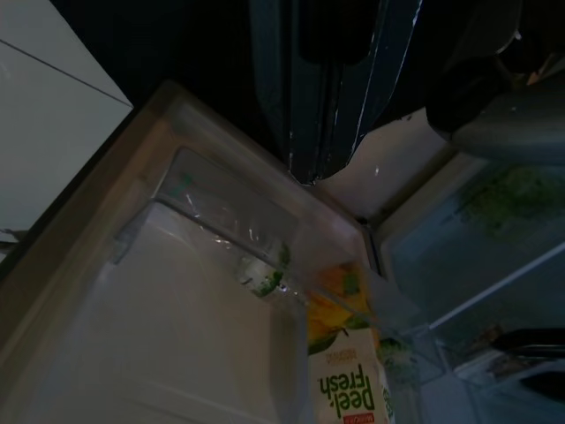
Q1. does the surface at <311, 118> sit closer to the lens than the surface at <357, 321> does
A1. yes

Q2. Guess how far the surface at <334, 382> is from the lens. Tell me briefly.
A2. The surface at <334, 382> sits about 33.4 cm away.

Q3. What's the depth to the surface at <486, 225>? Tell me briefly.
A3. I'd estimate 60.6 cm.

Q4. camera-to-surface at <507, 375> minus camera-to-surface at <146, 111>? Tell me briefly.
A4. 11.1 cm behind.

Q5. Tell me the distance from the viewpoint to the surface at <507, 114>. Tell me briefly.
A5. The surface at <507, 114> sits about 35.2 cm away.

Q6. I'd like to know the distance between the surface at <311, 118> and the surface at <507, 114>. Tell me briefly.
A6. ~36.3 cm

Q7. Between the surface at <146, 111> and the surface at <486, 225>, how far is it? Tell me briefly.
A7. ~58.0 cm

